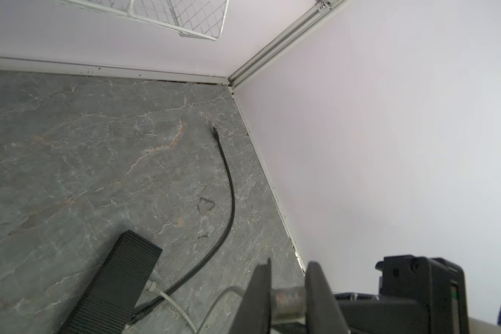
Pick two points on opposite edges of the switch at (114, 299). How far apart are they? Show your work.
Physical size: about 7.3 cm
Edges: (88, 284), (134, 311)
Size in pixels = sqrt((134 - 88)^2 + (311 - 284)^2) = 53 px
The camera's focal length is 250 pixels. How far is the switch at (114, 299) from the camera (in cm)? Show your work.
Distance = focal length * physical size / size in pixels = 250 * 7.3 / 53 = 34.4 cm
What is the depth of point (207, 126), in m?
0.659
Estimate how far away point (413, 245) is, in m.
0.660
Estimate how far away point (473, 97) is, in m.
0.566
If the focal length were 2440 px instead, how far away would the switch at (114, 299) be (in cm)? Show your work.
Distance = focal length * physical size / size in pixels = 2440 * 7.3 / 53 = 336.1 cm
